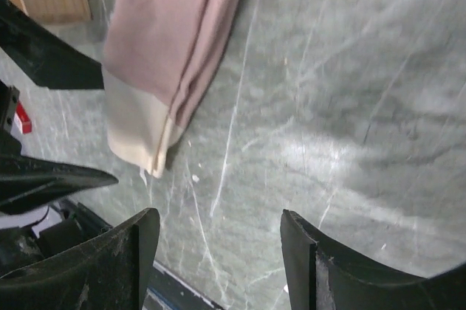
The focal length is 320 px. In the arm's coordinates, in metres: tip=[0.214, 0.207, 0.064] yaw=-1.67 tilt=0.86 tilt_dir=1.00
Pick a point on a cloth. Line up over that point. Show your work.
Cloth: at (168, 33)
Going straight down, the gripper lands at: (290, 175)
Gap right in the image ≈ -0.078 m
Gap up in the image ≈ 0.071 m
Image right, in the arm's axes = (cos(yaw), sin(yaw)) = (cos(-1.67), sin(-1.67)) = (-0.099, -0.995)
Image up, in the arm's axes = (-sin(yaw), cos(yaw)) = (0.995, -0.099)
Move = gap right × image right + gap up × image up = -0.078 × (-0.099, -0.995) + 0.071 × (0.995, -0.099) = (0.078, 0.071) m
Target = tip + move = (0.214, 0.207) + (0.078, 0.071) = (0.292, 0.278) m
Distance to move = √(0.078² + 0.071²) = 0.105 m
Lined up to begin with (within 0.02 m)? 0.105 ≥ 0.02, so no
